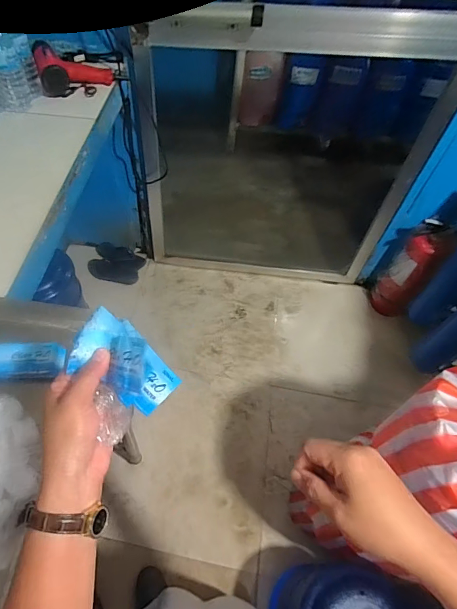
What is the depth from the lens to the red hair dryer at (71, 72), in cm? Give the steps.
Edges: (31, 47), (114, 82)
Real size across the view ≈ 24.5 cm
Apparent size = √((114 − 31)² + (82 − 47)²) = 90 px
Focal length ≈ 390 px
Distance = focal length × real size / apparent size = 390 × 24.5 / 90 = 106.2 cm
